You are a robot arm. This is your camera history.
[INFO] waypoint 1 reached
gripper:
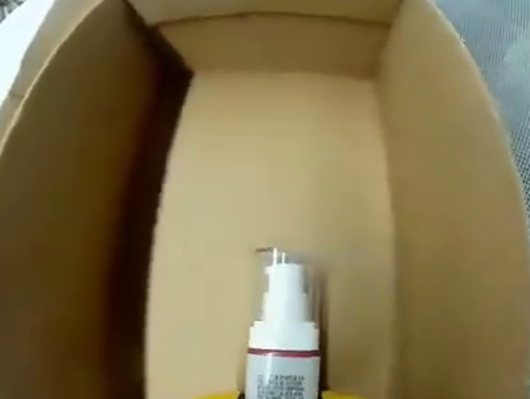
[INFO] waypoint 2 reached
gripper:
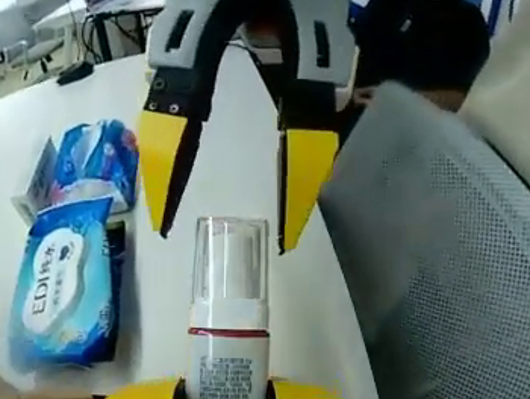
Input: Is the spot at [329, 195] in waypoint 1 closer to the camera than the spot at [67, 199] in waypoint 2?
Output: yep
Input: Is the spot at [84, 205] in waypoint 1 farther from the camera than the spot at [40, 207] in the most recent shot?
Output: nope
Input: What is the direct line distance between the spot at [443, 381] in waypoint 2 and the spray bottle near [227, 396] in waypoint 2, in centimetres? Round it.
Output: approximately 22 centimetres
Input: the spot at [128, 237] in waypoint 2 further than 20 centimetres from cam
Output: yep
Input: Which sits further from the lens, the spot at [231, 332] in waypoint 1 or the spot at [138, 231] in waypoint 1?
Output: the spot at [138, 231] in waypoint 1
